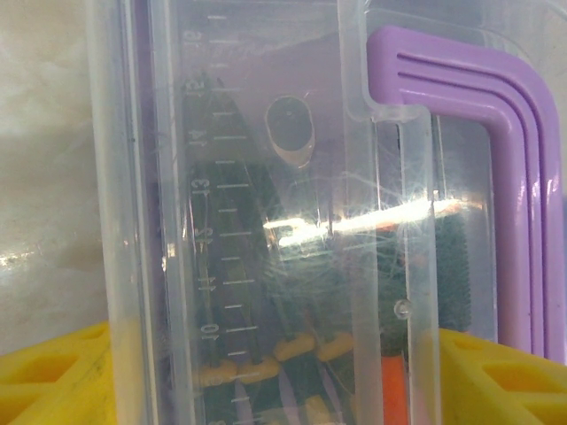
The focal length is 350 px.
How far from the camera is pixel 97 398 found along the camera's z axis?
0.232 ft

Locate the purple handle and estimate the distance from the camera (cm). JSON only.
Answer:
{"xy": [515, 177], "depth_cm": 9.3}

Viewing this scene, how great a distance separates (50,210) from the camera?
16.1 cm

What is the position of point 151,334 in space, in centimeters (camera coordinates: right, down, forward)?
(-3.2, 3.0, 8.8)

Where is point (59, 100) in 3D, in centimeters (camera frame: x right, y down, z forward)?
(-10.3, -5.4, 16.3)

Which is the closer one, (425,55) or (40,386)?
(40,386)

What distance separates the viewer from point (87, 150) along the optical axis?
0.554 ft

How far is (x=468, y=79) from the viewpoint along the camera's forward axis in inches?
3.50

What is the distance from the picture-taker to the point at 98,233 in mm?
171

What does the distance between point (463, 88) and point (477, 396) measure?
0.237 feet

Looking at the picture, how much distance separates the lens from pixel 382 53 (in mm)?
86

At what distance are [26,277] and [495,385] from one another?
0.18 meters

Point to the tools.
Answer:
(292,293)

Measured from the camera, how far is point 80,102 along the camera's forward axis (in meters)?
0.17

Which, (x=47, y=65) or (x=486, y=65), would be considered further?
(x=47, y=65)

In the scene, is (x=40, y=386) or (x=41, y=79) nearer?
(x=40, y=386)

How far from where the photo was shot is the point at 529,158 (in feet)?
0.30

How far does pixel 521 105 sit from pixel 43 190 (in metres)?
0.19

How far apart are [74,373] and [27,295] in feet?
0.39
